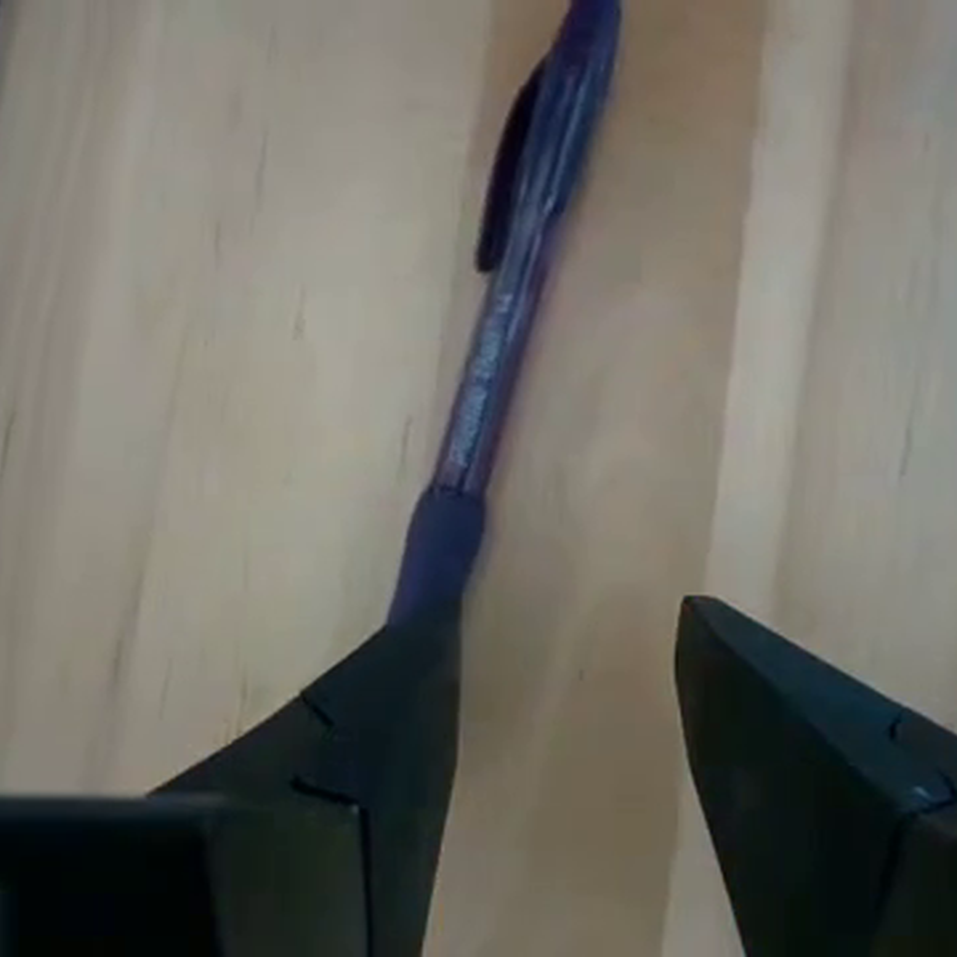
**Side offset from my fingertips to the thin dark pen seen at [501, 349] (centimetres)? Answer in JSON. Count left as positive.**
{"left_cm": 0.9}

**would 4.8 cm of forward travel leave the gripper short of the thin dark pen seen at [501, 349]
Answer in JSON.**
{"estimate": false}

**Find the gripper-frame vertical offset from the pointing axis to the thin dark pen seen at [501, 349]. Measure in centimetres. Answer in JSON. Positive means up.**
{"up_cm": 3.0}

